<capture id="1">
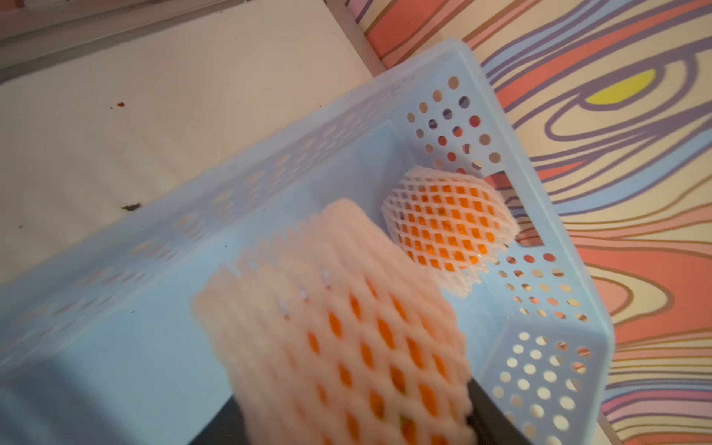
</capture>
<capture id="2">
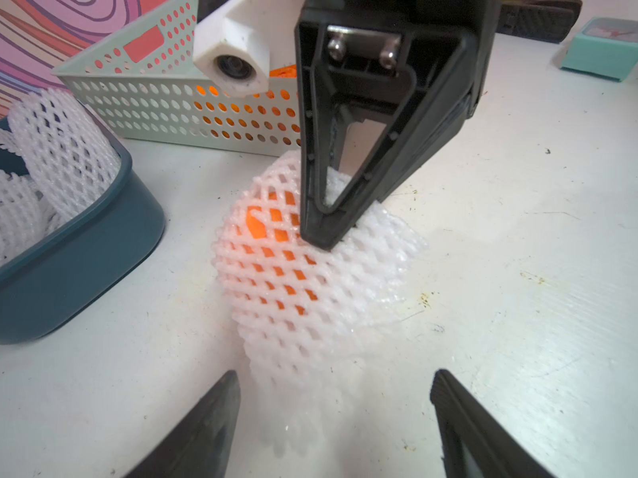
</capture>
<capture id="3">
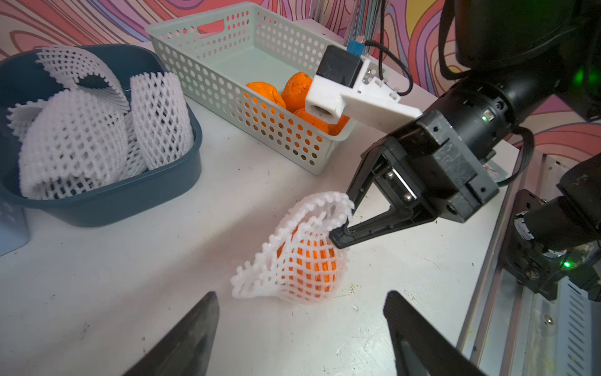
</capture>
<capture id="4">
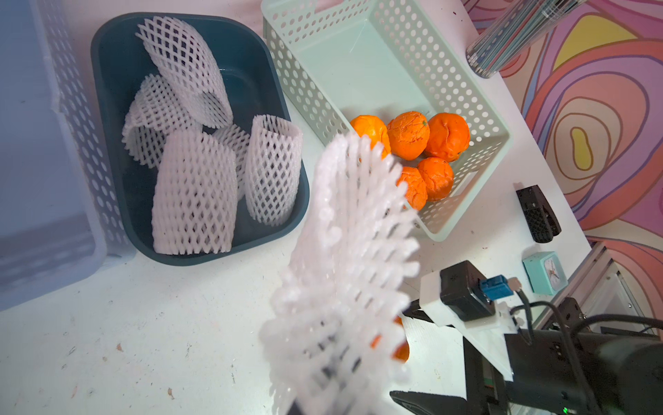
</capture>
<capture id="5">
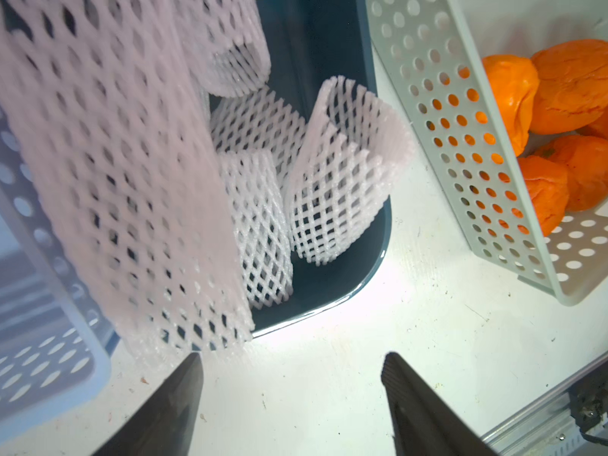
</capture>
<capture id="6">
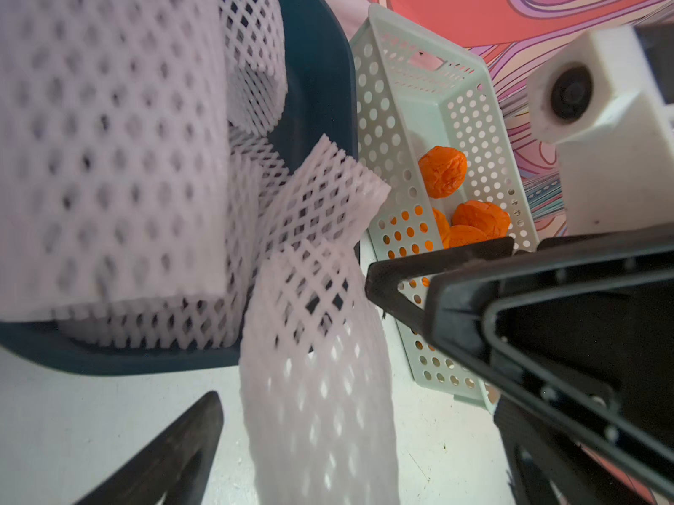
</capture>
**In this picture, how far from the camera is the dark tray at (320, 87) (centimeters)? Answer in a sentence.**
It's about 24.3 centimeters away.

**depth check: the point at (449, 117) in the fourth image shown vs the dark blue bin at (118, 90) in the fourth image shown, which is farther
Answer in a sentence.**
The point at (449, 117) in the fourth image shown lies farther out.

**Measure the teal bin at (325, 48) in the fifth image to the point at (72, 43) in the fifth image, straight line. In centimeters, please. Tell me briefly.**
approx 14.2 centimeters

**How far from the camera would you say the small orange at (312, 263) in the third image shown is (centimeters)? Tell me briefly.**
Close to 17.0 centimeters.

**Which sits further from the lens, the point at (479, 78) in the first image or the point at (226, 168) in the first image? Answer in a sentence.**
I think the point at (479, 78) in the first image.

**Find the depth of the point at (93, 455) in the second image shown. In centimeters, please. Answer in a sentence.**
I'd say 16.5 centimeters.

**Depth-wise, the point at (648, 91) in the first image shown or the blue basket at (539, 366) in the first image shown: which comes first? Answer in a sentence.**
It's the point at (648, 91) in the first image shown.

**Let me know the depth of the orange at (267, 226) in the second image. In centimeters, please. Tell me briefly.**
Maybe 12.0 centimeters.

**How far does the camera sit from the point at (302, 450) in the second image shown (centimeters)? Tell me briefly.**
Maybe 14.5 centimeters.

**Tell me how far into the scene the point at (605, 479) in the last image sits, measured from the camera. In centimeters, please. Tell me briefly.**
5.6 centimeters or so.

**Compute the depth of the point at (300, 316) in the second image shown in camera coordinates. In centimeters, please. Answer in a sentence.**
That's 11.2 centimeters.

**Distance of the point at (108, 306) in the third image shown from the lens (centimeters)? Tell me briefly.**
18.8 centimeters or so.

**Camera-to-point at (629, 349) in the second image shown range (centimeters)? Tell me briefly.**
Depth: 13.6 centimeters.

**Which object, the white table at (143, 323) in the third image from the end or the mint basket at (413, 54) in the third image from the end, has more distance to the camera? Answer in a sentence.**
The mint basket is deeper.

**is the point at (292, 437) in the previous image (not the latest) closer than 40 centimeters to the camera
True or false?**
true

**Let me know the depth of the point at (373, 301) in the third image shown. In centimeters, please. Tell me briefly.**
Roughly 23.6 centimeters.

